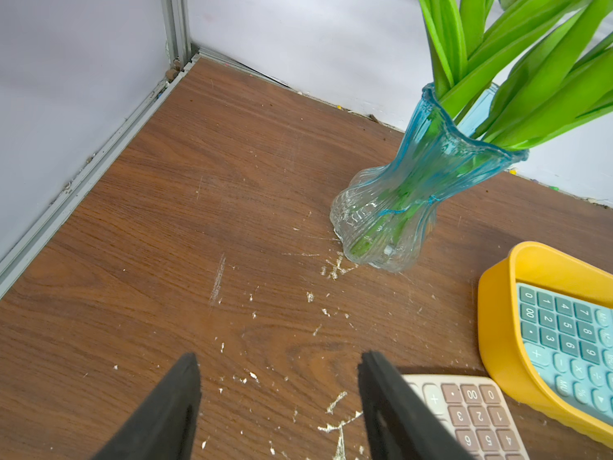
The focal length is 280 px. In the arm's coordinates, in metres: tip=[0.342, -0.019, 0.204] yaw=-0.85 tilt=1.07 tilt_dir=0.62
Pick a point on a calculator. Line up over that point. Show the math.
Calculator: pixel (467, 404)
Where the gripper would land: (236, 392)
Offset right in the image ≈ 0.222 m
Offset up in the image ≈ -0.009 m
Image right, in the arm's axes = (cos(yaw), sin(yaw)) = (cos(-0.85), sin(-0.85)) = (0.660, -0.751)
Image up, in the arm's axes = (-sin(yaw), cos(yaw)) = (0.751, 0.660)
Move = offset right * image right + offset up * image up = 0.222 * (0.660, -0.751) + (-0.009) * (0.751, 0.660) = (0.140, -0.173) m
New position = tip + move = (0.342, -0.019) + (0.140, -0.173) = (0.482, -0.192) m
Length of the move = sqrt(0.140^2 + (-0.173)^2) = 0.223 m
Lined up before moving (within 0.02 m)? 0.223 >= 0.02, so no
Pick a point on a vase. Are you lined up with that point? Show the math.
Vase: pixel (385, 208)
Where the gripper would land: (236, 392)
Offset right in the image ≈ 0.131 m
Offset up in the image ≈ 0.145 m
Image right, in the arm's axes = (cos(yaw), sin(yaw)) = (cos(-0.85), sin(-0.85)) = (0.660, -0.751)
Image up, in the arm's axes = (-sin(yaw), cos(yaw)) = (0.751, 0.660)
Move = offset right * image right + offset up * image up = 0.131 * (0.660, -0.751) + 0.145 * (0.751, 0.660) = (0.195, -0.003) m
New position = tip + move = (0.342, -0.019) + (0.195, -0.003) = (0.537, -0.022) m
Length of the move = sqrt(0.195^2 + (-0.003)^2) = 0.195 m
Lined up (within 0.02 m)? 0.195 >= 0.02, so no
